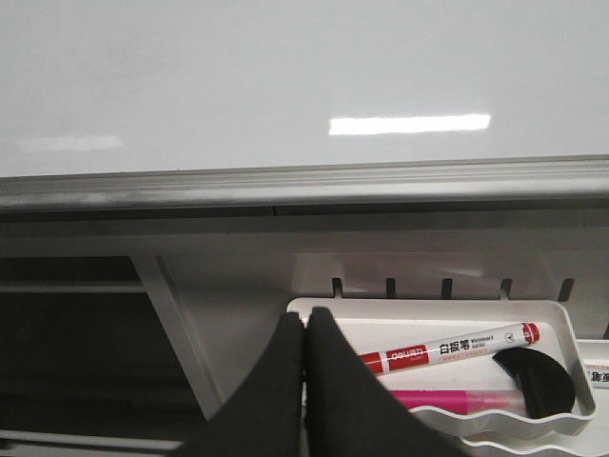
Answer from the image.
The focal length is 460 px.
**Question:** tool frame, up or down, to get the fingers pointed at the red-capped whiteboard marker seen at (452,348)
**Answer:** down

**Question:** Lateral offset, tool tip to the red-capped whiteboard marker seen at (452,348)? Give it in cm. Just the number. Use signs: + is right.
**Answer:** 10.4

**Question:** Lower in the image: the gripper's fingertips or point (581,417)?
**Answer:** Point (581,417)

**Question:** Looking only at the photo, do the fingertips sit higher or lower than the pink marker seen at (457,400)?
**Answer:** Higher

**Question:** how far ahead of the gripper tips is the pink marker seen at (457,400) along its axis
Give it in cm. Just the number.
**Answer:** 14.2

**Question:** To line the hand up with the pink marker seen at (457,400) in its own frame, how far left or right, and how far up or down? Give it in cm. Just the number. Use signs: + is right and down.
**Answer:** 9.7, 14.5

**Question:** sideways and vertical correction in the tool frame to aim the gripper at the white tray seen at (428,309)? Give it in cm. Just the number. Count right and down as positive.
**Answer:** 9.3, 11.7

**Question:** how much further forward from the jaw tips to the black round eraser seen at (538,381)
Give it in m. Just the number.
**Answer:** 0.147

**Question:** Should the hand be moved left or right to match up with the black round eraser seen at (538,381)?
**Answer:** right

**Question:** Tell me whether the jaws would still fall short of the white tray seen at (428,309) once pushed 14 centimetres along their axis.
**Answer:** Yes

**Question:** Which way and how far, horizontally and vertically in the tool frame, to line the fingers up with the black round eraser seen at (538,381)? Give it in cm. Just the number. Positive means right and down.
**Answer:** 15.0, 13.4

